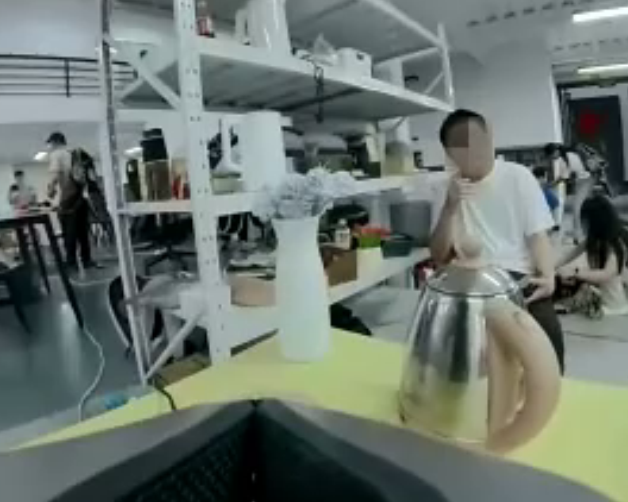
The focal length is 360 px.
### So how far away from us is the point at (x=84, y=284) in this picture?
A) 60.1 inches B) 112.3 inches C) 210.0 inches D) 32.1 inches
B

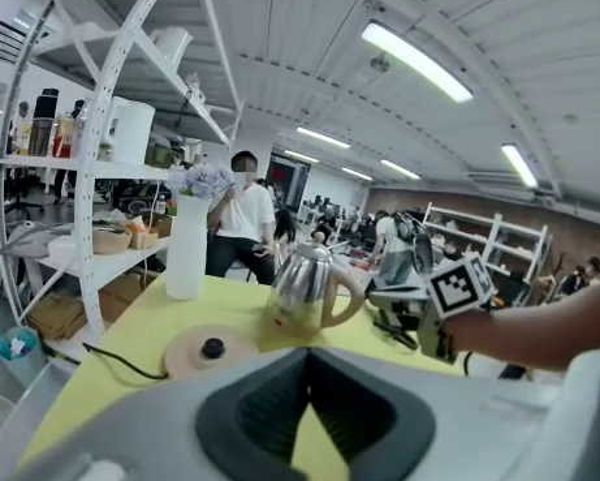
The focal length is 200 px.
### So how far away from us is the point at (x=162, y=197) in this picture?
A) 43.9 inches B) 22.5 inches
A

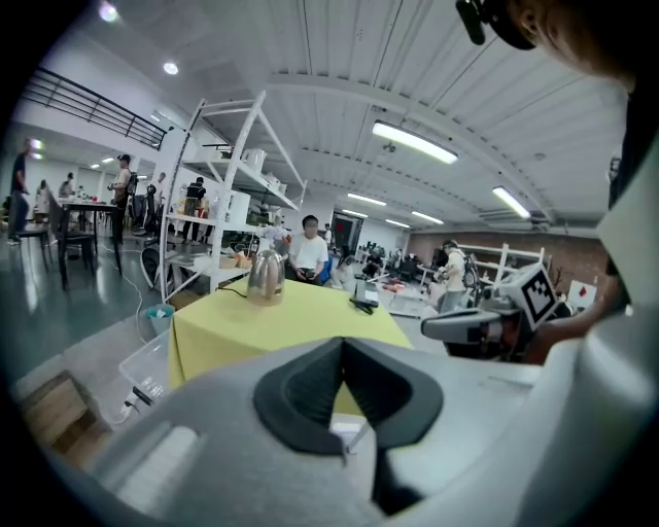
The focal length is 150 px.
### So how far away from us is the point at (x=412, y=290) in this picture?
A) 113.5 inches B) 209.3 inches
A

